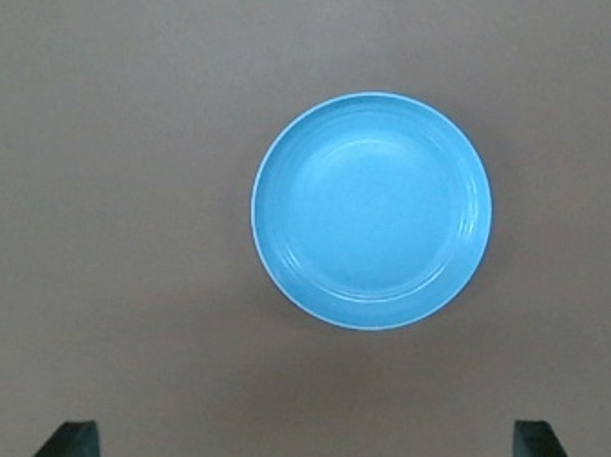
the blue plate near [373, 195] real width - 7.7 inches
